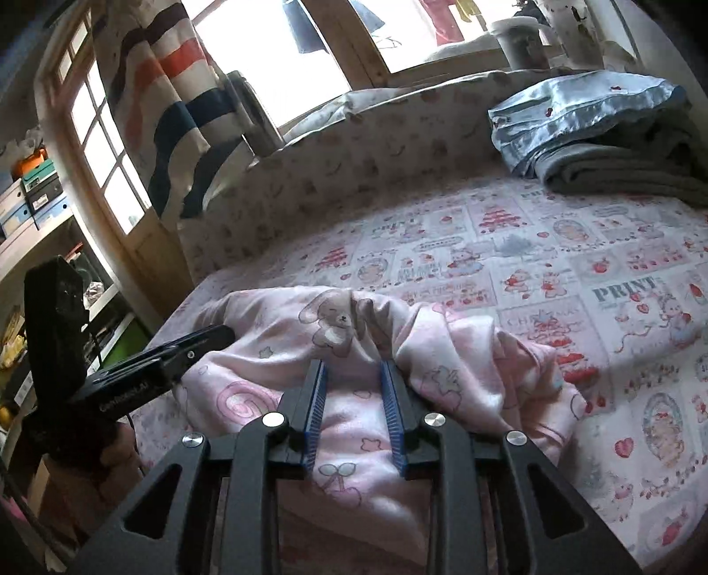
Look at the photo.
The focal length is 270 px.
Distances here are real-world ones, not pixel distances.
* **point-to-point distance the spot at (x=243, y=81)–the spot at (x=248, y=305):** 51.7 centimeters.
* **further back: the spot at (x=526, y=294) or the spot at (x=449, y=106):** The spot at (x=449, y=106).
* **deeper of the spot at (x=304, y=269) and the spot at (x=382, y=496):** The spot at (x=304, y=269).
